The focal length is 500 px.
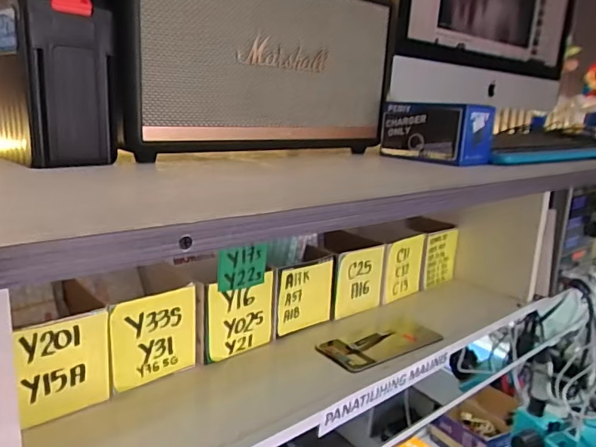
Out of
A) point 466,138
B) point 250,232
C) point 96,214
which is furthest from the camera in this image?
point 466,138

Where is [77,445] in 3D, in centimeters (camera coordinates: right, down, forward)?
(-19.8, 19.9, 44.8)

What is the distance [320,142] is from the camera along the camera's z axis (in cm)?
57.5

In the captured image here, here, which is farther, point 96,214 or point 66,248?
point 96,214

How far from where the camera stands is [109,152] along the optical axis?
16.83 inches

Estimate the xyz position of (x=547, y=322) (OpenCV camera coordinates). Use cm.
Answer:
(49.9, 19.7, 99.8)

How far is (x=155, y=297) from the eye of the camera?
1.605ft

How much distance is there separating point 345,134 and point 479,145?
0.152 metres

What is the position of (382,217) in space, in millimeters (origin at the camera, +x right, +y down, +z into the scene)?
(59, -4, 345)

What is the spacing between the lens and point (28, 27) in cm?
36.7

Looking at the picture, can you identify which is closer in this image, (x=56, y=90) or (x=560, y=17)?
(x=56, y=90)

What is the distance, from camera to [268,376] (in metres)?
0.597

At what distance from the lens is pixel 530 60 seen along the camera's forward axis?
82.5cm

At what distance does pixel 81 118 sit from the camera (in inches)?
15.90

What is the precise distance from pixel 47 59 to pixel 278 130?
0.226m

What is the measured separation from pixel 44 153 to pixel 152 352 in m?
0.217

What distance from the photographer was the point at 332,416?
0.485 metres

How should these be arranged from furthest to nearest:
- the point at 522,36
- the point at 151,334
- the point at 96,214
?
the point at 522,36
the point at 151,334
the point at 96,214

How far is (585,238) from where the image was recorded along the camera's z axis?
0.754 metres

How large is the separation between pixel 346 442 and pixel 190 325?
1823mm

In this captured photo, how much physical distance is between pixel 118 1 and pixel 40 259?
282 millimetres

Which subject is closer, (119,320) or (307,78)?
(119,320)

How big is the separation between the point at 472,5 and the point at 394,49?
18.9 cm
